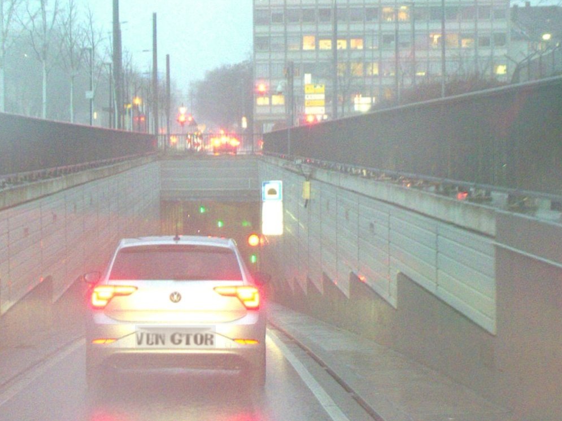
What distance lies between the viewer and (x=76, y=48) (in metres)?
49.5

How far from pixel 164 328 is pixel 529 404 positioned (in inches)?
145

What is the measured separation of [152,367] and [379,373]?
42466mm

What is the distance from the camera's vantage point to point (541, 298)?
46.4 feet

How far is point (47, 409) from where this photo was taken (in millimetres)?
17152

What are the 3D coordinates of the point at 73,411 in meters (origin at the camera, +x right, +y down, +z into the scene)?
(-1.84, 1.77, 17.05)

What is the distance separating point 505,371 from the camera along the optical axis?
16.3 metres

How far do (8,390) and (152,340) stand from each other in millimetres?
1359

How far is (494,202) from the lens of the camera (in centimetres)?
1830

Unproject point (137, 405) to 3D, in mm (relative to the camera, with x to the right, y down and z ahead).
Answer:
(-1269, 1717, 17080)

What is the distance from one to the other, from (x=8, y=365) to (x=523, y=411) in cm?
467

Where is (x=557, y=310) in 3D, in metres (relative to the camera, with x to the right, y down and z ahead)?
(1.94, 0.70, 13.64)

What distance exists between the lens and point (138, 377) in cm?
1711

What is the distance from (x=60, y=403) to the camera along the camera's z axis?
55.2 ft

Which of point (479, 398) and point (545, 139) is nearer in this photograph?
point (545, 139)

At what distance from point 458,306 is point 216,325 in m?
3.17

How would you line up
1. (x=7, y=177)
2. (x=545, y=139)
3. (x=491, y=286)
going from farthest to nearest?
(x=7, y=177)
(x=491, y=286)
(x=545, y=139)

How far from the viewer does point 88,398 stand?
55.9ft

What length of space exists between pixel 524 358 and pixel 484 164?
415cm

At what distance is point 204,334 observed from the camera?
56.1ft

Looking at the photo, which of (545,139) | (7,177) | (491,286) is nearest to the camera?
(545,139)

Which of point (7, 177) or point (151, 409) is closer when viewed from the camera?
point (151, 409)
